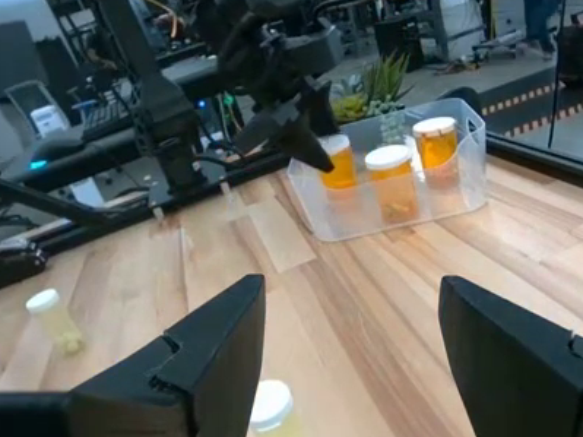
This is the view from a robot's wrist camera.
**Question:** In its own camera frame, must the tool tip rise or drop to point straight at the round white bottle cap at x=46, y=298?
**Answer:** down

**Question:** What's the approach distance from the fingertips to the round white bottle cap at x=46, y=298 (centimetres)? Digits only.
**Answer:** 27.3

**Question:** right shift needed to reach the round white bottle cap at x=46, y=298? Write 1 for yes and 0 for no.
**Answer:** 0

